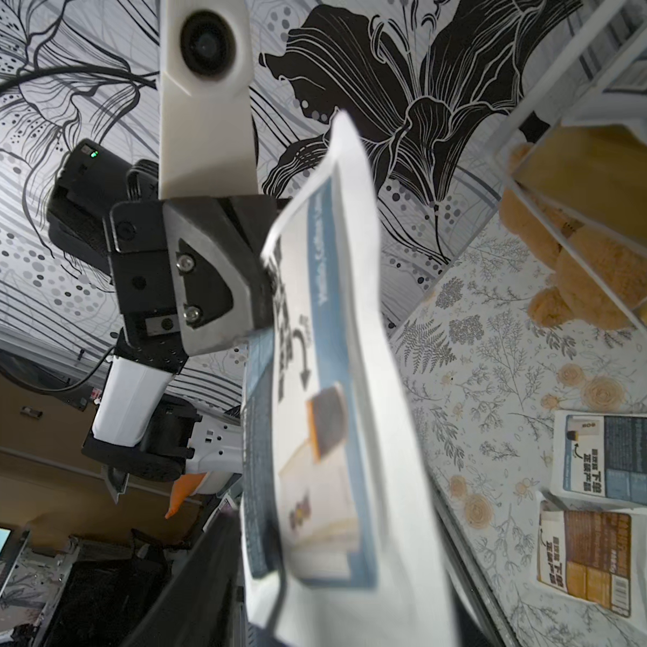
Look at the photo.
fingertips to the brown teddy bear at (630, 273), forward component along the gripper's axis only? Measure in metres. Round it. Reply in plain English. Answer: I'd say 0.29 meters.
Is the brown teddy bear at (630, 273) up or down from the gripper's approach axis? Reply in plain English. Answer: It's down in the gripper's frame.
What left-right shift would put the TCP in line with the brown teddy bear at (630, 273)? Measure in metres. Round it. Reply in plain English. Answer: Estimate: 0.33 meters to the right.
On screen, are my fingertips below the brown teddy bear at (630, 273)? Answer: Yes.
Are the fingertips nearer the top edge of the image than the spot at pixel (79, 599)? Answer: Yes.
